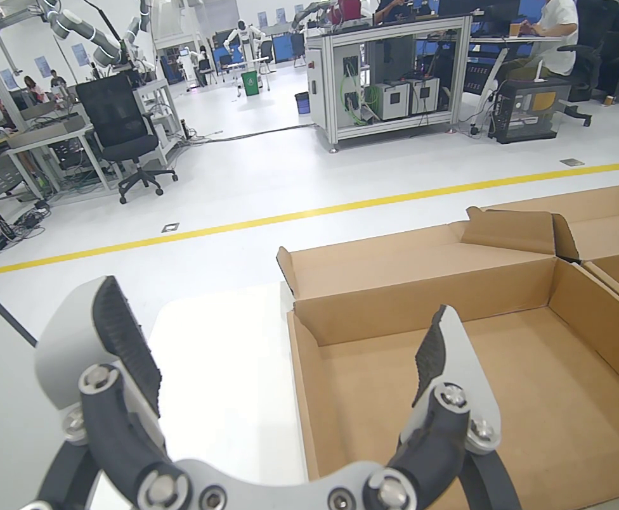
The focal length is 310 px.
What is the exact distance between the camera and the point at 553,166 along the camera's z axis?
230.0 centimetres

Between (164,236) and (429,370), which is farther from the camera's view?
(164,236)

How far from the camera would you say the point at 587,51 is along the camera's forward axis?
2.733 metres

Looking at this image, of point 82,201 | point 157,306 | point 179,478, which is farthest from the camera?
point 82,201

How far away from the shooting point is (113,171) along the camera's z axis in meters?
3.323

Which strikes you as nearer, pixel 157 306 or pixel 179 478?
pixel 179 478

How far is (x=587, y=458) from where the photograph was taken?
0.239 meters

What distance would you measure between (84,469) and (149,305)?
171.3cm

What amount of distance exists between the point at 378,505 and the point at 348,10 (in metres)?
3.400

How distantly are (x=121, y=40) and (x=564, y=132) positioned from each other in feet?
14.122

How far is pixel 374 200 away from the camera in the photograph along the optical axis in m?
2.163

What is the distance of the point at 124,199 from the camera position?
2.771m

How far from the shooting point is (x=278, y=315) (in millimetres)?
440

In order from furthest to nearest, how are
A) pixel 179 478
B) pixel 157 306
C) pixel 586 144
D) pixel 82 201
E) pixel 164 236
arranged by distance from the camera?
pixel 82 201, pixel 586 144, pixel 164 236, pixel 157 306, pixel 179 478

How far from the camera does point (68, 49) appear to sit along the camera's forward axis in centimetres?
347.6

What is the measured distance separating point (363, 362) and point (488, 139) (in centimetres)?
309.5

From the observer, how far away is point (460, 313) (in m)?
0.377

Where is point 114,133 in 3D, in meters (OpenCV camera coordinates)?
(-1.813, -1.141, 2.735)

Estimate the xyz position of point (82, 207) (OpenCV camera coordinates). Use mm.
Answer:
(-2247, -490, 2806)

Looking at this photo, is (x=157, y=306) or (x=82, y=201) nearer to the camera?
(x=157, y=306)

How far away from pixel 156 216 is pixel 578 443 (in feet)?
8.781

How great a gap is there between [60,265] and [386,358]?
249.9 centimetres

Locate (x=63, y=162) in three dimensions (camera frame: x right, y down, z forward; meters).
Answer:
(-2.947, -1.140, 3.403)
